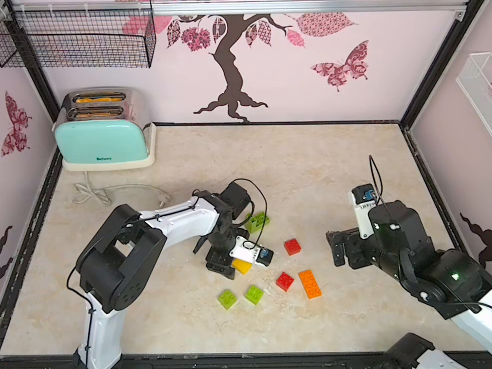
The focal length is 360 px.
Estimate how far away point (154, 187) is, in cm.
106.9
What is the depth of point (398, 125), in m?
1.24
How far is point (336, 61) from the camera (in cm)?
111.0
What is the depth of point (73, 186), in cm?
102.5
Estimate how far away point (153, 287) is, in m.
0.88
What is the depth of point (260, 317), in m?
0.84
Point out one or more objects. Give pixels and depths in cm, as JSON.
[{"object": "long green lego brick", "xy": [255, 224], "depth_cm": 95.6}, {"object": "orange lego brick", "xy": [312, 289], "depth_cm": 87.4}, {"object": "red lego brick", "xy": [285, 281], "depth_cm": 87.2}, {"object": "green lego brick", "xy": [227, 299], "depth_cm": 85.3}, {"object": "mint green toaster", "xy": [94, 124], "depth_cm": 100.6}, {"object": "green lego brick", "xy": [253, 295], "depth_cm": 85.6}]
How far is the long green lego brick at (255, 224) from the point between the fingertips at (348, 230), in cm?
26.4
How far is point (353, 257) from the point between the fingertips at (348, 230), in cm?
10.7
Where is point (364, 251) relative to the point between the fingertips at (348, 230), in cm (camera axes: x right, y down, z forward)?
-1.2, 1.5, -11.3
